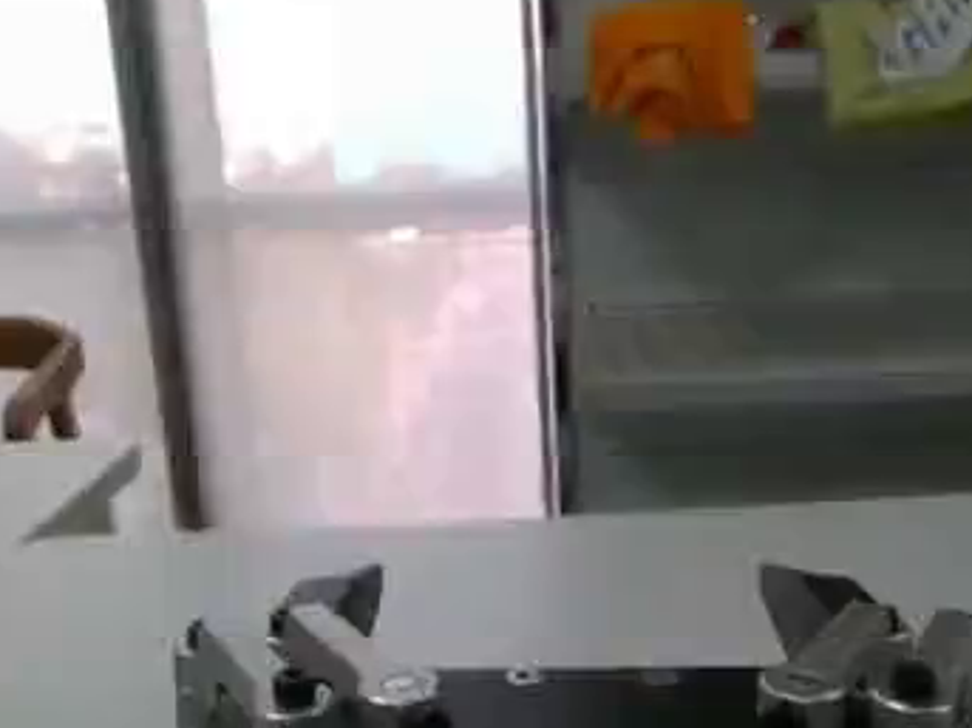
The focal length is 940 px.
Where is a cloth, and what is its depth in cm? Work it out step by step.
Location: (670, 43)
Opposite edges: (590, 70), (752, 70)
Span in pixels = 752 - 590 = 162 px
True span ≈ 17.8 cm
Depth = focal length × true span / span in pixels = 940 × 17.8 / 162 = 103.3 cm
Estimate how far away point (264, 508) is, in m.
1.794
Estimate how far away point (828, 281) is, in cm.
146.0
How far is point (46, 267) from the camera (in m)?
1.722
